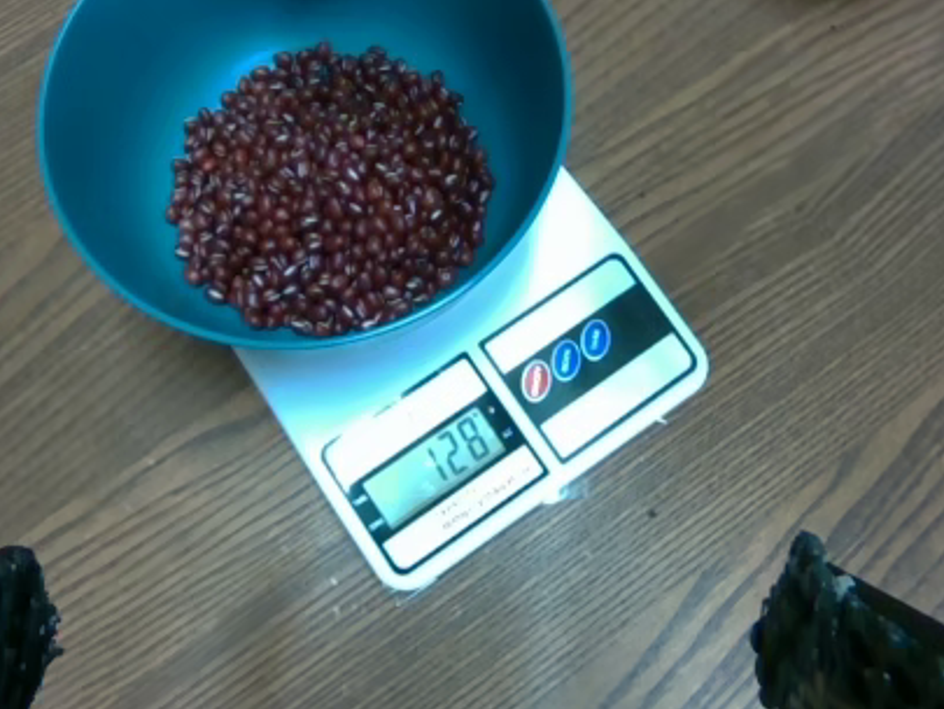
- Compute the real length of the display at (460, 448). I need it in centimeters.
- 5.4 cm
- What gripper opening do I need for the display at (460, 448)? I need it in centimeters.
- 2.2 cm
